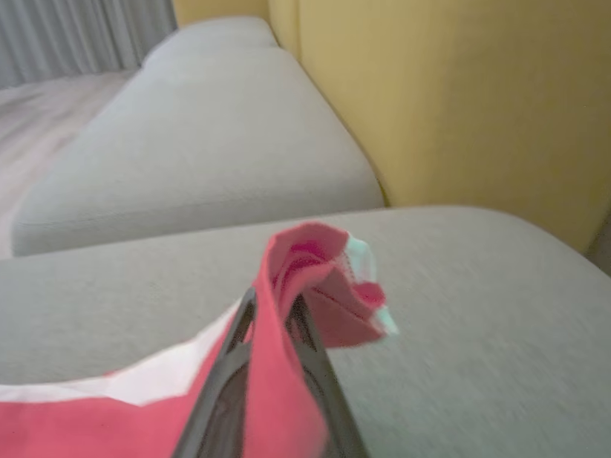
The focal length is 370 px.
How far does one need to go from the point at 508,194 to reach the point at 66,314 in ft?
1.70

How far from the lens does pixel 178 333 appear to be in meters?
0.24

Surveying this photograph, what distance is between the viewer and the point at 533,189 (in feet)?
1.65

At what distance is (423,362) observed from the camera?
22.6 cm

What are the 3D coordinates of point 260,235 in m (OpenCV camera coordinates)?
(-0.044, 0.007, 0.356)

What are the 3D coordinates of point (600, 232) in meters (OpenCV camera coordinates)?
(0.435, 0.007, 0.576)

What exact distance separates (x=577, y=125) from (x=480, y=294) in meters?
0.30

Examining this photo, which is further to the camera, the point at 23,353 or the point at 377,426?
the point at 23,353

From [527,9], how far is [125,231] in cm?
52.6

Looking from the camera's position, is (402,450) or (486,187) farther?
(486,187)

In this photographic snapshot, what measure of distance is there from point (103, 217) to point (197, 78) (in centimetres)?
57.9

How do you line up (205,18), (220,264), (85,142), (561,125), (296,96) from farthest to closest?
1. (205,18)
2. (296,96)
3. (85,142)
4. (561,125)
5. (220,264)

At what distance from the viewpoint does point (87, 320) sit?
9.88 inches

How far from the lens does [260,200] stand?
20.31 inches

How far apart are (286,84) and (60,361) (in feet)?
2.61

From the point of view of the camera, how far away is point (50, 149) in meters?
1.67

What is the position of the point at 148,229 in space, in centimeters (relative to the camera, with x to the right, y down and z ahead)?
(-22.1, 0.0, 50.1)

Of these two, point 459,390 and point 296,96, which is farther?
point 296,96

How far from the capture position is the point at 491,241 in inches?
13.62

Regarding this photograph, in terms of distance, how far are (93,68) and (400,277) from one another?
145.62 inches

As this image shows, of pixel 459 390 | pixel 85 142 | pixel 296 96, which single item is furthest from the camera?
pixel 296 96

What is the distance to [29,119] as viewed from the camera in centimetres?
211.9

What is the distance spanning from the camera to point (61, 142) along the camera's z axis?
1745 mm
